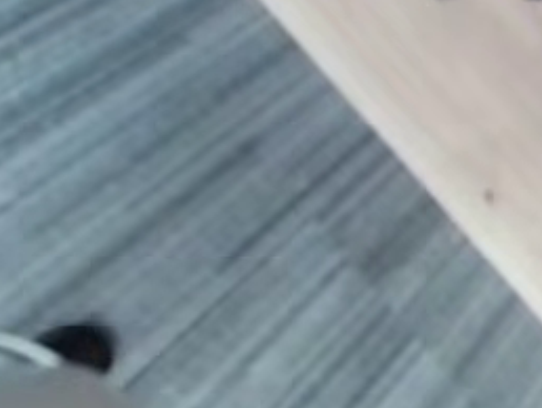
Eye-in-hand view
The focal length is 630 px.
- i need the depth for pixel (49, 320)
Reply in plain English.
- Pixel (49, 320) lies at roughly 23.7 inches from the camera.
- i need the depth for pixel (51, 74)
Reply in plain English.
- Pixel (51, 74) lies at roughly 24.6 inches from the camera.
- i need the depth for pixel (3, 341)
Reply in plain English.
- Pixel (3, 341) lies at roughly 23.4 inches from the camera.
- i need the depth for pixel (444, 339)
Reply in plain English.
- Pixel (444, 339) lies at roughly 26.1 inches from the camera.
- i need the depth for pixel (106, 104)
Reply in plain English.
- Pixel (106, 104) lies at roughly 24.8 inches from the camera.
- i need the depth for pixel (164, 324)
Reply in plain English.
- Pixel (164, 324) lies at roughly 24.3 inches from the camera.
